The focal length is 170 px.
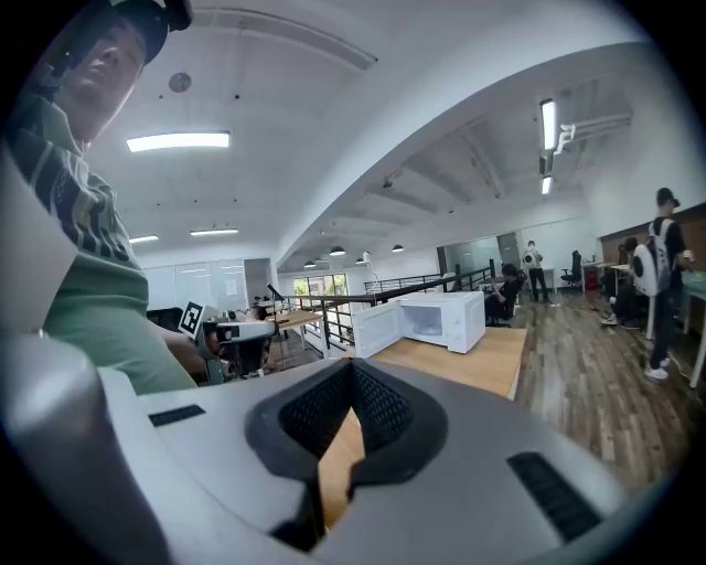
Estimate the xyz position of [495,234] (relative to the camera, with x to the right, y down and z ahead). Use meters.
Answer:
(4.581, -1.471, 4.339)

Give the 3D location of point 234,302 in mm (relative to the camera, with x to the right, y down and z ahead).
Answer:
(-3684, 707, 4483)

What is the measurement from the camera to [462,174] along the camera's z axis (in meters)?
3.404

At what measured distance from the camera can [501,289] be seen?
84.61 inches

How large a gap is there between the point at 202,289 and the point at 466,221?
29.350 feet

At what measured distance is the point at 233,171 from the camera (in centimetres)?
259.1

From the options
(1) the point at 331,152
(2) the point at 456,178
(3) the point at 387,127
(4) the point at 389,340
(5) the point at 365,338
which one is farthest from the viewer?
(2) the point at 456,178

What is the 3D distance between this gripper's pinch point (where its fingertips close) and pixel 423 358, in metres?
0.776

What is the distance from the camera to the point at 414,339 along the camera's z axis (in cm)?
96.4

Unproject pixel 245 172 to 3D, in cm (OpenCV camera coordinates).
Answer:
(-223.6, -221.3, 273.2)

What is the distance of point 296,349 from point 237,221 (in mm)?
4287

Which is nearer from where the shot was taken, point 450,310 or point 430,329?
point 450,310

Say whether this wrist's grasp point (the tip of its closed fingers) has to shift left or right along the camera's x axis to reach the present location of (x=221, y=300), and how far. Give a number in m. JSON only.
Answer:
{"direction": "left", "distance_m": 4.031}

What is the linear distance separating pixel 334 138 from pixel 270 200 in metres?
3.041

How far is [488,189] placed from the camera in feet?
12.816

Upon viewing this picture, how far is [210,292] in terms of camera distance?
13.495ft

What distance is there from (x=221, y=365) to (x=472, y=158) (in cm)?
455.1

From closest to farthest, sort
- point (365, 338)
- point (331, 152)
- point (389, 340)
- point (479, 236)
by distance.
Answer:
point (365, 338) → point (389, 340) → point (331, 152) → point (479, 236)

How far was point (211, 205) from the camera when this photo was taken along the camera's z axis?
347.7 centimetres

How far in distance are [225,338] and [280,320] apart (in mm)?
2025

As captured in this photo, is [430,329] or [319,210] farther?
[319,210]

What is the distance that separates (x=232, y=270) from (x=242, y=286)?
578 millimetres

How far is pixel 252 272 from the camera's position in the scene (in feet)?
16.174

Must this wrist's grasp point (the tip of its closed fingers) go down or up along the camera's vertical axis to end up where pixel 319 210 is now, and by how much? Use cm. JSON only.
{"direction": "up", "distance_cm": 104.6}

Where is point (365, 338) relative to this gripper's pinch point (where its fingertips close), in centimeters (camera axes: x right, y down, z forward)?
(6.7, 24.4, 71.5)

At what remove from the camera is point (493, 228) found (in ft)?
14.502

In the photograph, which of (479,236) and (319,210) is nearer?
(319,210)
